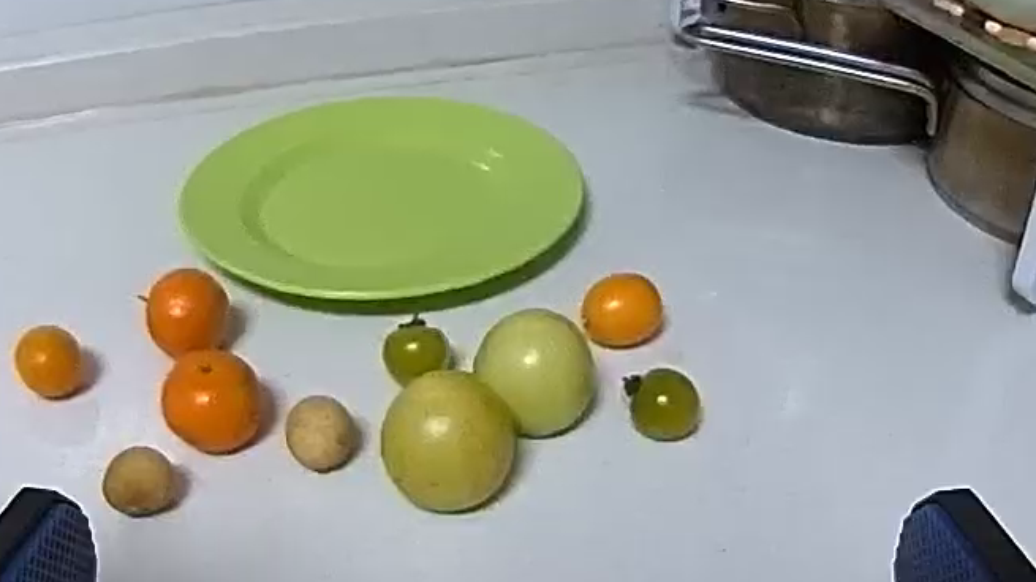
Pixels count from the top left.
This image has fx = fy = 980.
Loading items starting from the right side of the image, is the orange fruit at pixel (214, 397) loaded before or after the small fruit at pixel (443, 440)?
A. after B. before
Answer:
A
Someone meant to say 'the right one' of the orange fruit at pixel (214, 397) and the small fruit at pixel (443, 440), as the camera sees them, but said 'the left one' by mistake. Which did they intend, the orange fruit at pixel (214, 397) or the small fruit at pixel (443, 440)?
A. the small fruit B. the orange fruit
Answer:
A
